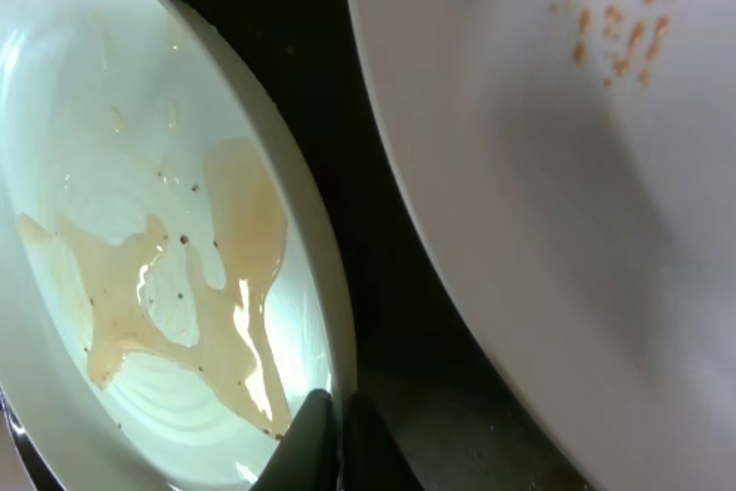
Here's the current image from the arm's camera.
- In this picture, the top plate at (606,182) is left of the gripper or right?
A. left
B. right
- B.
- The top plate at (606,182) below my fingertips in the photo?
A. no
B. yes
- A.
